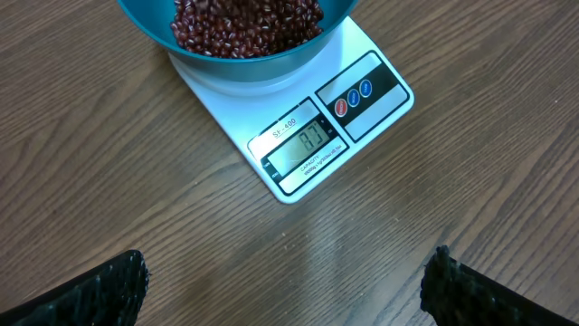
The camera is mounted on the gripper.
pre-approach fingertip alignment for the scale located at [236, 108] ... 4.5 centimetres left; 0.6 centimetres up
tool tip to the scale located at [236, 108] along axis ... 17.0 centimetres
forward distance from the fingertips along the tool axis to the display located at [304, 148] ... 15.5 centimetres
